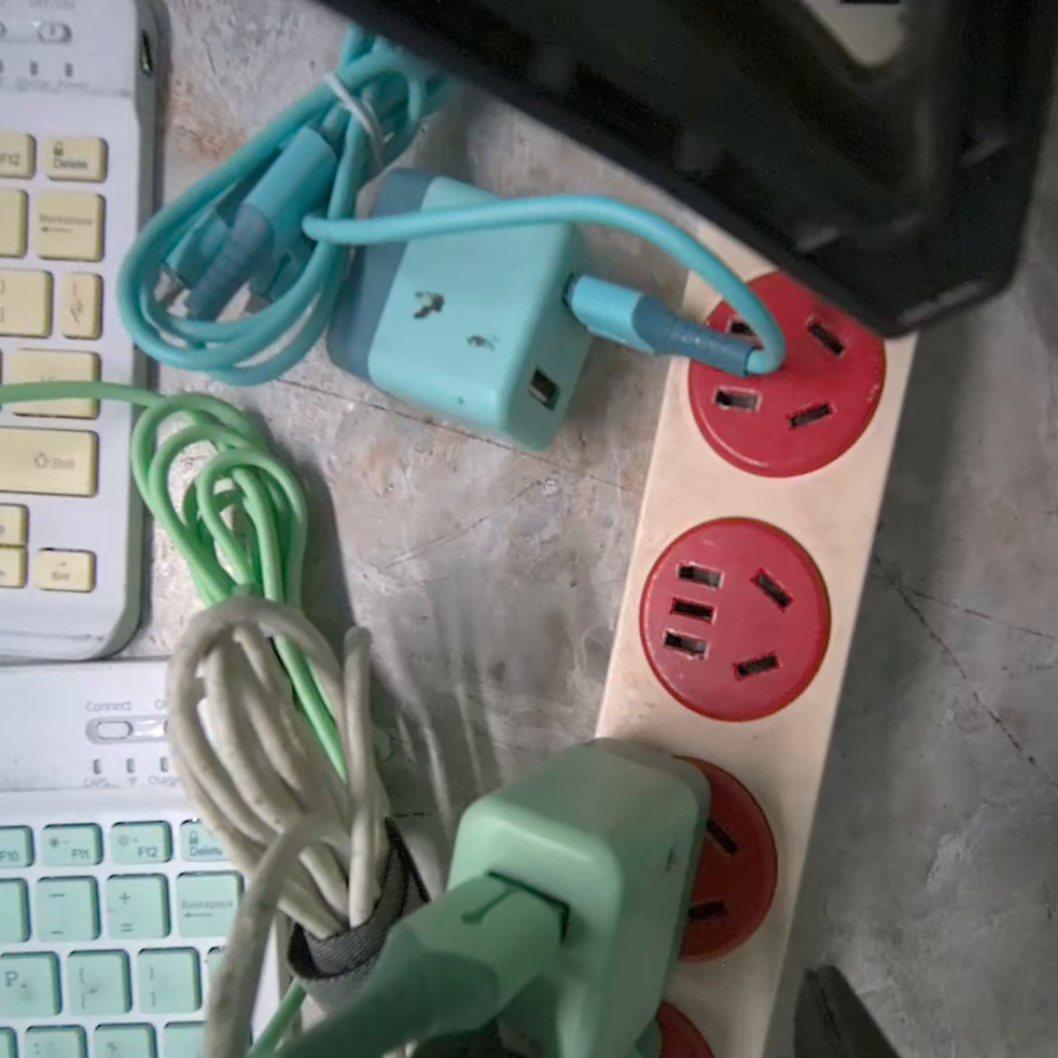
The teal charger block at column 454, row 325 is roughly 5 centimeters across.
The distance separating the beige power strip at column 826, row 505 and the teal charger block at column 454, row 325 is roughly 8 centimeters.
